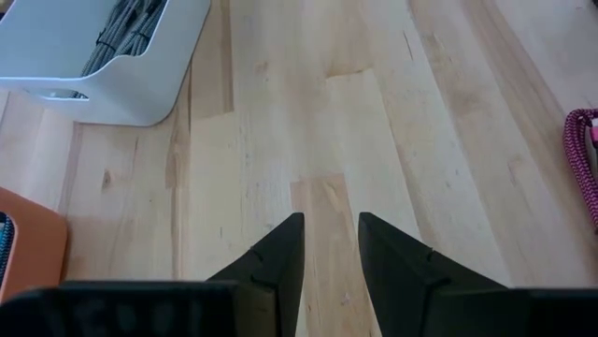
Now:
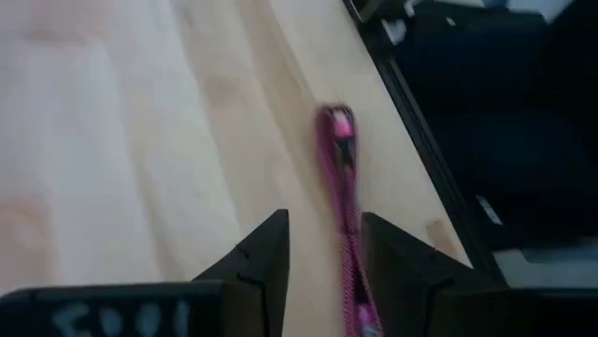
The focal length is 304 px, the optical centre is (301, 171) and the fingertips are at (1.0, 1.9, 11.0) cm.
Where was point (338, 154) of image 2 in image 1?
[594, 159]
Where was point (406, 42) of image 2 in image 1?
out of view
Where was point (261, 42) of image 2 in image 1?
[499, 56]
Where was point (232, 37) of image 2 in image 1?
[471, 54]
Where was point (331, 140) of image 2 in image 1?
[586, 145]
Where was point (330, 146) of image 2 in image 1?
[584, 150]
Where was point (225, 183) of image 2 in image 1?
[472, 180]
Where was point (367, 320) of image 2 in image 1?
out of view
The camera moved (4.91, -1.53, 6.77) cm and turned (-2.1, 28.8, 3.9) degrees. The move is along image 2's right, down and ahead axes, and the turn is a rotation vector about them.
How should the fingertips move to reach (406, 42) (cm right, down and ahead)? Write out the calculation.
In image 1: out of view, so can't triangulate
Depth by eye ≈ 25.2 cm
Right of the camera = (x - centre x) × depth / focal length = (406 - 301) × 25.2 / 304 = 8.7 cm
Down from the camera = (y - centre y) × depth / focal length = (42 - 171) × 25.2 / 304 = -10.7 cm
Offset = (right, down, depth) - fingertips = (8.7, -10.7, 25.2) - (1.0, 1.9, 11.0) = (7.7, -12.6, 14.2) cm
Between the fingers? no
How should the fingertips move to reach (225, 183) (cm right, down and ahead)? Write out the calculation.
In image 1: (472, 180)
Lens distortion: small
Corrected for the turn = (472, 180) rotated by (2.1, -28.8, -3.9) degrees = (304, 163)
Parallax in x = 304 - 225 = 79 px
Pixels from centre = 304 - 301 = 3 px
Depth = (focal length × move right - pixels from centre × move ahead) / parallax = (304 × 4.91 - 3 × 6.77) / 79 = (1492.64 - 20.31) / 79 = 1472.33 / 79 = 18.6 cm
Right of the camera = (x - centre x) × depth / focal length = (225 - 301) × 18.6 / 304 = -4.7 cm
Down from the camera = (y - centre y) × depth / focal length = (183 - 171) × 18.6 / 304 = 0.7 cm
Offset = (right, down, depth) - fingertips = (-4.7, 0.7, 18.6) - (1.0, 1.9, 11.0) = (-5.7, -1.2, 7.6) cm
Between the fingers? no
